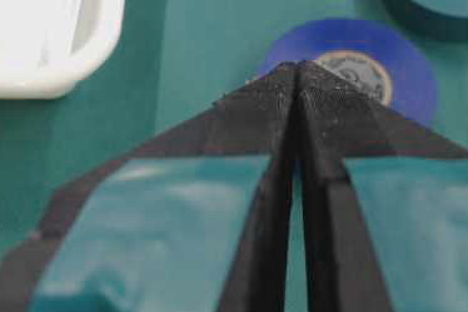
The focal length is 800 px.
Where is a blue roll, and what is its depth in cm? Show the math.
Position in the image: (398, 79)
Edge pixels: (281, 37), (436, 83)
Apparent span = sqrt((436 - 281)^2 + (83 - 37)^2) = 162 px
Physical span: about 6.7 cm
Depth = focal length * physical span / apparent span = 800 * 6.7 / 162 = 33.1 cm
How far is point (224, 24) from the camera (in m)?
0.358
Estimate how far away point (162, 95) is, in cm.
33.1
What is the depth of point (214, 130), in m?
0.108
